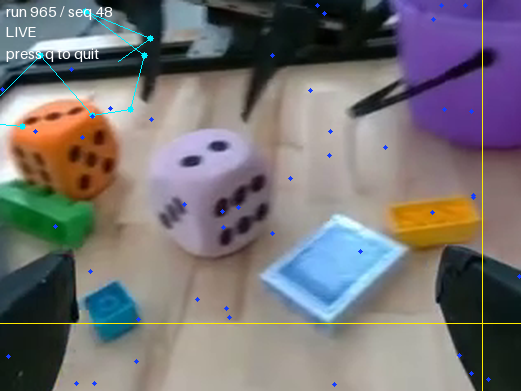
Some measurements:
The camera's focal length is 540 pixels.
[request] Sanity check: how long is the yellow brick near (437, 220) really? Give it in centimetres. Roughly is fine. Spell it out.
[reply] seven centimetres
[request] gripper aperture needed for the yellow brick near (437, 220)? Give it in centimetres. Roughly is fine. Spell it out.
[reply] four centimetres
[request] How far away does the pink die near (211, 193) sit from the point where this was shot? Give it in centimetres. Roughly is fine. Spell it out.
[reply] forty centimetres
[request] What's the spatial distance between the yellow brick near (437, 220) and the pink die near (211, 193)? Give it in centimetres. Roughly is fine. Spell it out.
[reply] eighteen centimetres
